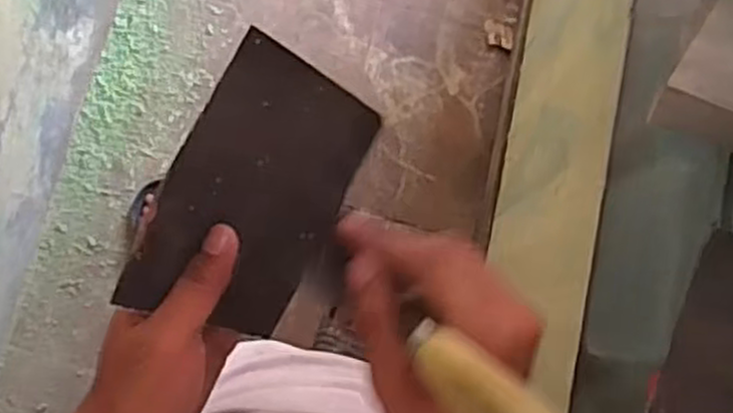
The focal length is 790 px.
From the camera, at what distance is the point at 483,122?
4.795 ft

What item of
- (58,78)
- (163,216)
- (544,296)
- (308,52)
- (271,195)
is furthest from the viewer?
(308,52)

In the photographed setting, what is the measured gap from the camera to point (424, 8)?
58.37 inches

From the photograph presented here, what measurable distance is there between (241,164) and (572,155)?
58.8 centimetres

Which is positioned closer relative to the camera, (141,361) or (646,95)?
(141,361)

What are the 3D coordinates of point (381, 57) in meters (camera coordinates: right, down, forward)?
(0.028, -0.277, 1.467)

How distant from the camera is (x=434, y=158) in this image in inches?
57.75

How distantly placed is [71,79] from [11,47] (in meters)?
0.24

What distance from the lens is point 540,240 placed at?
94.0cm

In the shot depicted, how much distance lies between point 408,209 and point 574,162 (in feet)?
1.97

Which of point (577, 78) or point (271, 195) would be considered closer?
point (271, 195)

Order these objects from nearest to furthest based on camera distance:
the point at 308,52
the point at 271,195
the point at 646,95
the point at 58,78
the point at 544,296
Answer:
the point at 271,195 < the point at 646,95 < the point at 544,296 < the point at 58,78 < the point at 308,52

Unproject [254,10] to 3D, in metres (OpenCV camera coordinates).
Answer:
(-0.205, -0.359, 1.451)

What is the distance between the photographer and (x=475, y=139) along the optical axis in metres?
1.46

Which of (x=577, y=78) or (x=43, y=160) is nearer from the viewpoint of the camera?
(x=577, y=78)

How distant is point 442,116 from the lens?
1.47m

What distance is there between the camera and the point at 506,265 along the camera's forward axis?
1.02 meters

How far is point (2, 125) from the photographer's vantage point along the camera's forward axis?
1.13m

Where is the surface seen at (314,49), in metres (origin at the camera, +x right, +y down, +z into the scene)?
(-0.096, -0.290, 1.461)

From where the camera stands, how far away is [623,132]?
0.72 meters

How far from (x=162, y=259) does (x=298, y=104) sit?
0.10m

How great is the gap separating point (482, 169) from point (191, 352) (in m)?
1.14

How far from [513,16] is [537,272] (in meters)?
0.70
